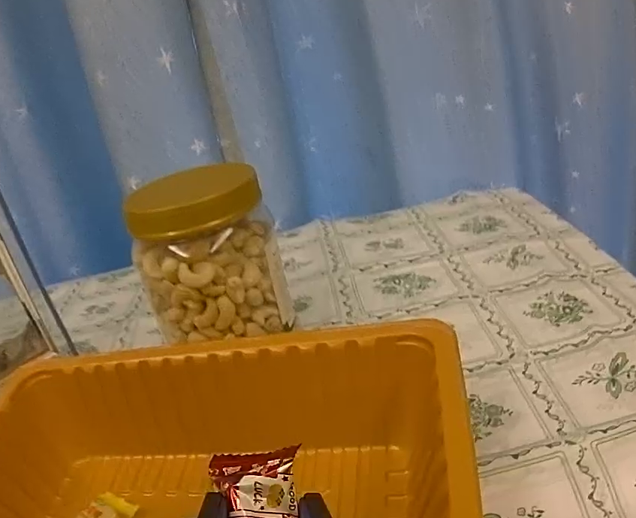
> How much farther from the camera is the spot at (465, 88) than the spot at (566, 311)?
About 23.7 centimetres
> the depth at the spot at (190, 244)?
About 35.1 centimetres
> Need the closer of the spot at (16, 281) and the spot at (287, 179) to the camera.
The spot at (16, 281)
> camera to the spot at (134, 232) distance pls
About 35.7 centimetres
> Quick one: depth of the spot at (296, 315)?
About 45.9 centimetres
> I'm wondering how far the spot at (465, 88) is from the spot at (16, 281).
About 51.5 centimetres
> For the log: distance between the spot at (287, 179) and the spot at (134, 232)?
About 33.1 centimetres
